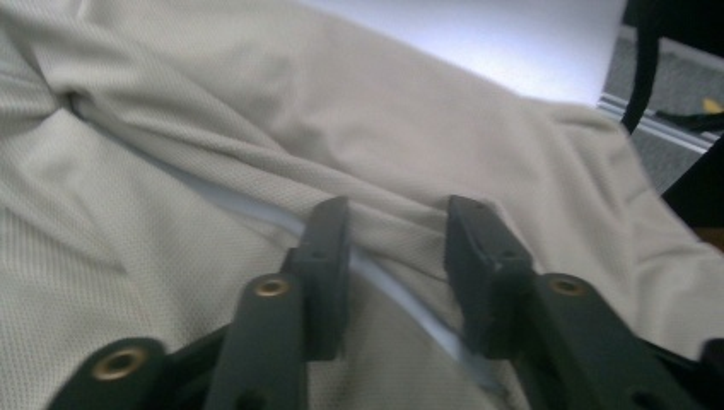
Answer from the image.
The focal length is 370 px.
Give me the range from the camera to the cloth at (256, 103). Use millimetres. 130 millimetres
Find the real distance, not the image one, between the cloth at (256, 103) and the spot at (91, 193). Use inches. 2.3 inches
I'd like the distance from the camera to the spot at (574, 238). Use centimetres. 10.5 centimetres
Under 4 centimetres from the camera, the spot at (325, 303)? no
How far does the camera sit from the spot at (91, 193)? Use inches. 3.8 inches
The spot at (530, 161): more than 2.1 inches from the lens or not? yes
